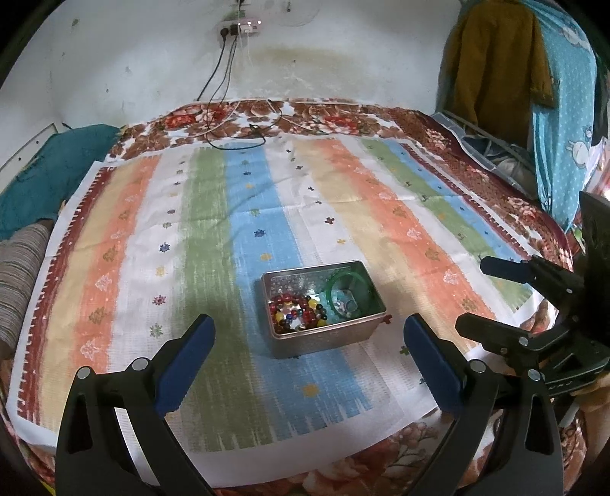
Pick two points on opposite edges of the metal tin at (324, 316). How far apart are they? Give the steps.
True size ≈ 11.2 cm
Edges: (316, 266), (330, 349)
Size in the image = √((330 - 316)² + (349 - 266)²) = 84 px
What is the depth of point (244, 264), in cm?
37.9
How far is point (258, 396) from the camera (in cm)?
23.3
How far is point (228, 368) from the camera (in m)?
0.253
